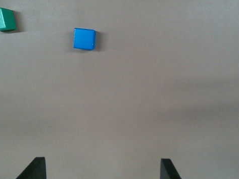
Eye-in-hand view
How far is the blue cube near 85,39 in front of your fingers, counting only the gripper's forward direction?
about 0.344 metres
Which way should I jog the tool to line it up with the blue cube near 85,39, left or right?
left
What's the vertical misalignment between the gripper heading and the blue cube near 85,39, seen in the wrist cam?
0.152 metres up
